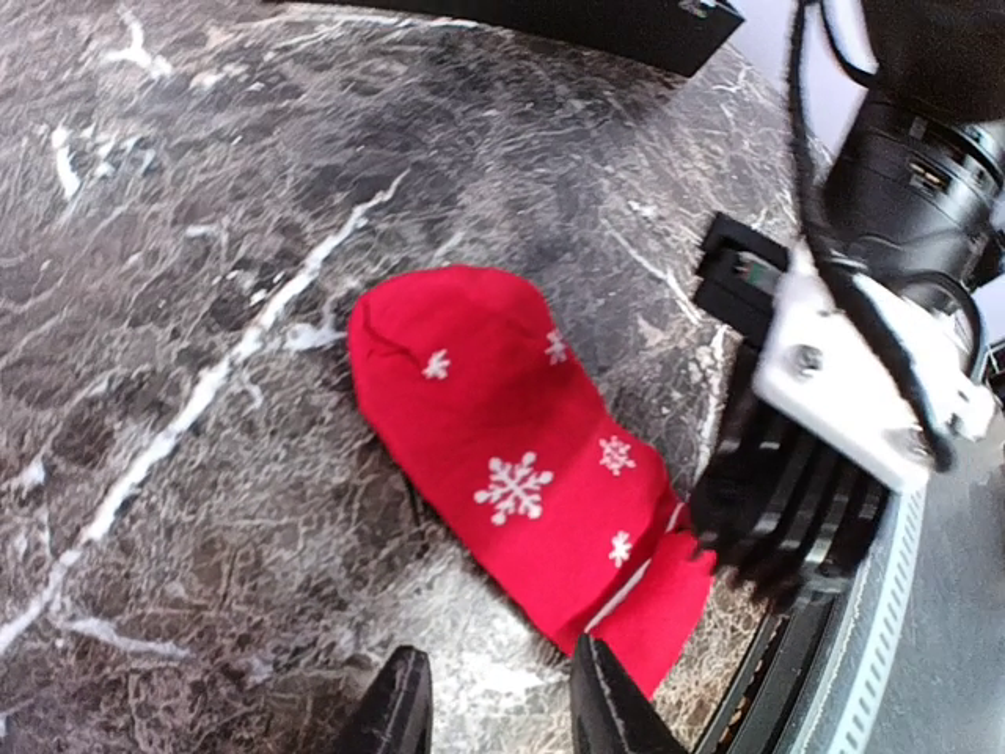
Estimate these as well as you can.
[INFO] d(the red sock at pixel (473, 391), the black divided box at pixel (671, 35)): 34.4 cm
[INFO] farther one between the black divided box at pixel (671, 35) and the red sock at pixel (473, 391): the black divided box
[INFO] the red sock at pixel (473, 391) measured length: 12.6 cm
